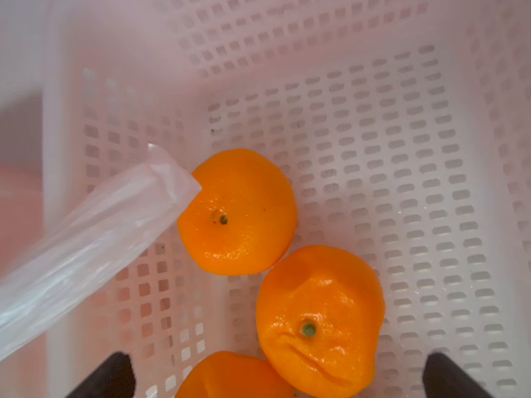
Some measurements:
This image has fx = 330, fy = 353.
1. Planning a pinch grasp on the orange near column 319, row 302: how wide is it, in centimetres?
6.6 cm
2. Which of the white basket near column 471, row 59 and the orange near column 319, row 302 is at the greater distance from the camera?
My answer is the white basket.
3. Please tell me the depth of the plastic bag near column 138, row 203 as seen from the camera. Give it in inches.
The camera is 4.5 in from the plastic bag near column 138, row 203.
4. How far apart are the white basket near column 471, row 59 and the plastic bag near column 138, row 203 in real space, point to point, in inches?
Estimated: 8.4 in.
